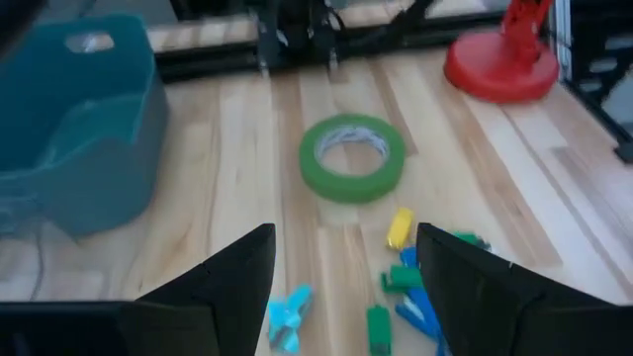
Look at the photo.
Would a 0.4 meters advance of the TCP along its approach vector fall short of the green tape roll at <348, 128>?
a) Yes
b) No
b
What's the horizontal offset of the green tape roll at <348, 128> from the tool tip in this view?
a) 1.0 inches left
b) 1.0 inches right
b
